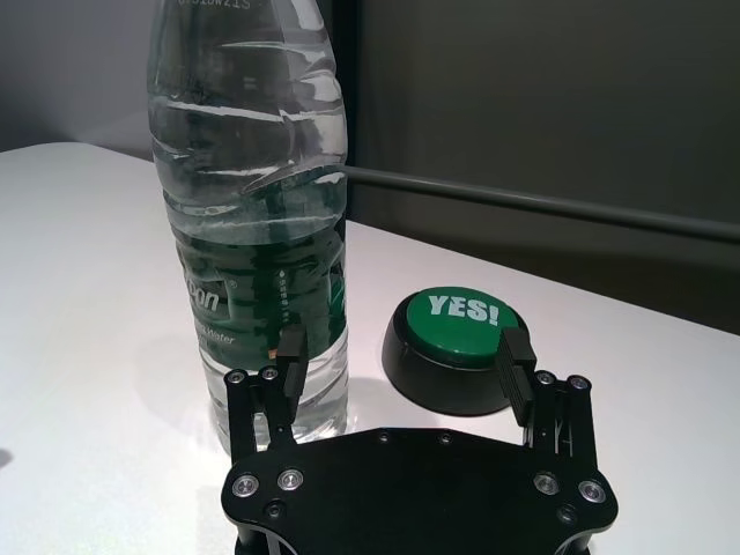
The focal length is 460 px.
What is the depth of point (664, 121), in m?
0.644
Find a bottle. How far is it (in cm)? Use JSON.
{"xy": [248, 124], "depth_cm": 12.8}
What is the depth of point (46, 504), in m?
0.196
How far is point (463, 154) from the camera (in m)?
0.785
